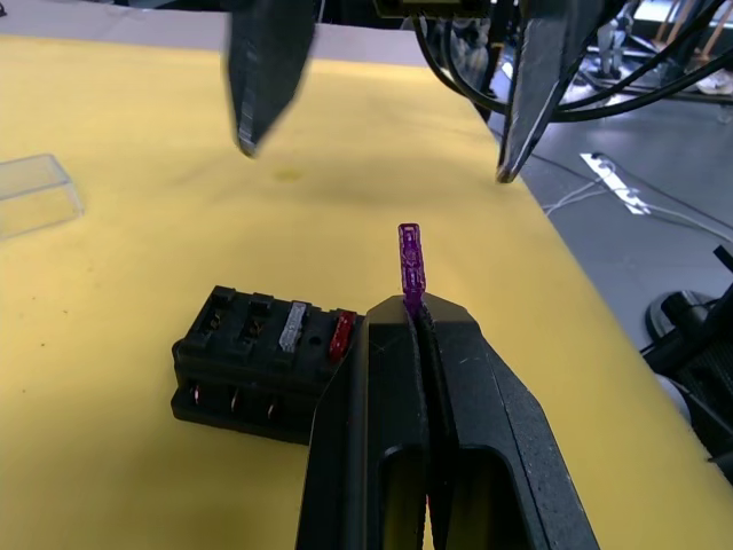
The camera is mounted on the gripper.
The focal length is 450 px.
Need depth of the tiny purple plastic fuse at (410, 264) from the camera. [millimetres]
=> about 104 mm
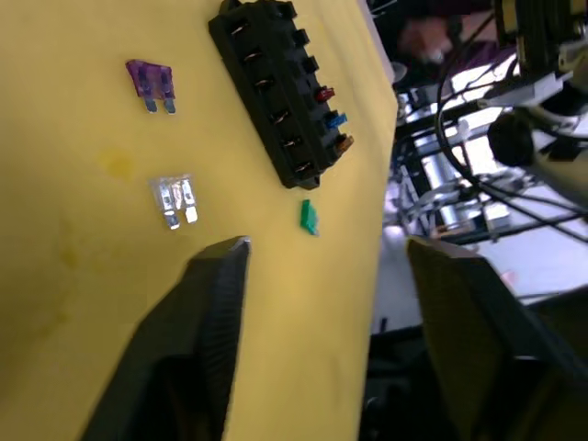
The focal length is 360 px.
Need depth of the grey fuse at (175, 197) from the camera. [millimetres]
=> about 127 mm
